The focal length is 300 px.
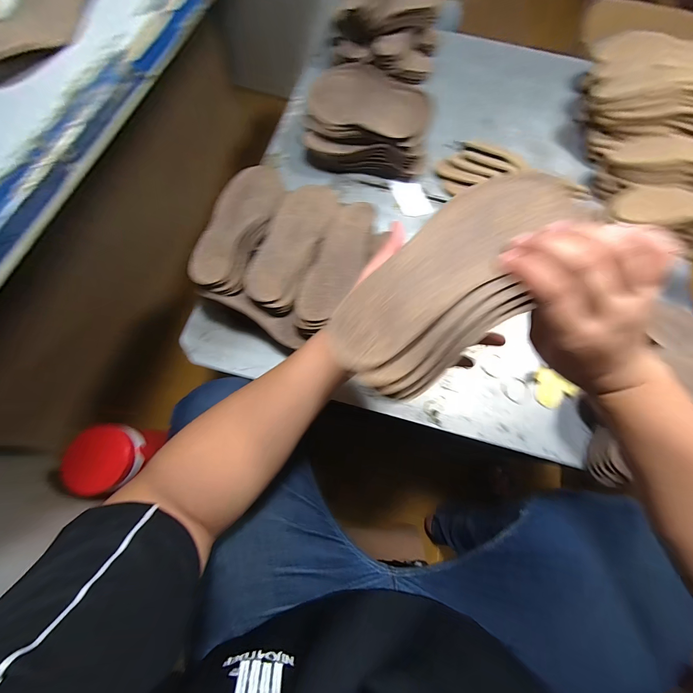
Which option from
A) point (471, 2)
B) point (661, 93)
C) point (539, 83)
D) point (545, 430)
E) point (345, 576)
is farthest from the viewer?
point (471, 2)

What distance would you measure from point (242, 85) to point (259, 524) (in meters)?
1.51

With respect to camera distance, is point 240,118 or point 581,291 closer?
point 581,291

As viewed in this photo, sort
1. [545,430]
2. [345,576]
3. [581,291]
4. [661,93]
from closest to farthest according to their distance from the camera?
[581,291] < [345,576] < [545,430] < [661,93]

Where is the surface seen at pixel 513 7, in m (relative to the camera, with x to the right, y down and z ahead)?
(0.848, -1.719, 1.533)

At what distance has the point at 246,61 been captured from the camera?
1.15 m

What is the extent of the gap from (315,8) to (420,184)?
1094 millimetres

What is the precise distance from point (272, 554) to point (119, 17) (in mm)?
629

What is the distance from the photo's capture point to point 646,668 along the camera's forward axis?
319 millimetres

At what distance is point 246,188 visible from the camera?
523mm

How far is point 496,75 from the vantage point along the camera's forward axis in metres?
0.74

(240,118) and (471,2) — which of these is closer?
(240,118)

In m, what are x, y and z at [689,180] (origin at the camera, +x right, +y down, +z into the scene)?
(0.641, -0.310, 0.564)

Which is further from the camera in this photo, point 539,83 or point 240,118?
point 240,118

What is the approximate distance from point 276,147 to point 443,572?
85.0 cm

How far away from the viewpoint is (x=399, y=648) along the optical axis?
26.7 centimetres

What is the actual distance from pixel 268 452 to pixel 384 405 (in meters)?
0.23

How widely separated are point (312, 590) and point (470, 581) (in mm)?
220

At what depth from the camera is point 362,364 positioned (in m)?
0.24

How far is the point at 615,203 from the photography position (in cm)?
57.5

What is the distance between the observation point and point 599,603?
0.35 m

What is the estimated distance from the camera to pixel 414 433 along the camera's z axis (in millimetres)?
955

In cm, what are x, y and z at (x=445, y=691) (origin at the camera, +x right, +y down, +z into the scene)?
(7.7, 27.0, 23.7)
